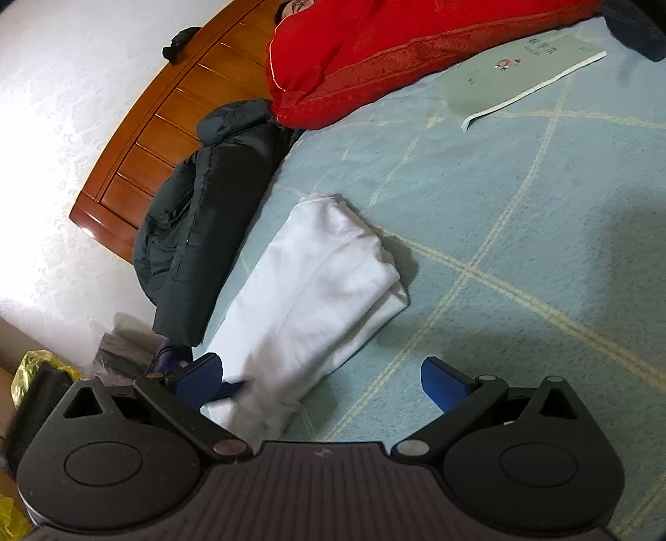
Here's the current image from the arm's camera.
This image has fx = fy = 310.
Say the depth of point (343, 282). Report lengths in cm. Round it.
24 centimetres
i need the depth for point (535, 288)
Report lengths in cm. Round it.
15 centimetres
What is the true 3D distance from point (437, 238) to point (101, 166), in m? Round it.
1.16 metres
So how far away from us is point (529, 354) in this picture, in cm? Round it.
13 centimetres
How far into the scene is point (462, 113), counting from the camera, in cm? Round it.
28 centimetres
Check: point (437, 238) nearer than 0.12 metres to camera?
nope
